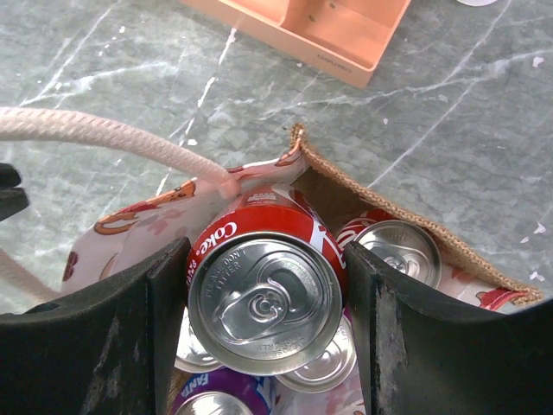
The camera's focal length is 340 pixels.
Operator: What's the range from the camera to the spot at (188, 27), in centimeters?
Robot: 31.7
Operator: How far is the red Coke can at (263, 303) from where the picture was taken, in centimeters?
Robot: 11.7
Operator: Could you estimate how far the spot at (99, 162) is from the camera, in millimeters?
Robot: 323
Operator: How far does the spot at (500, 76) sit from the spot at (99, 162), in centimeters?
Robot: 37.6
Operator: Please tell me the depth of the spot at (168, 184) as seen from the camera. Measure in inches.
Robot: 12.5
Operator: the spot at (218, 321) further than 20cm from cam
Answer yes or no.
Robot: No
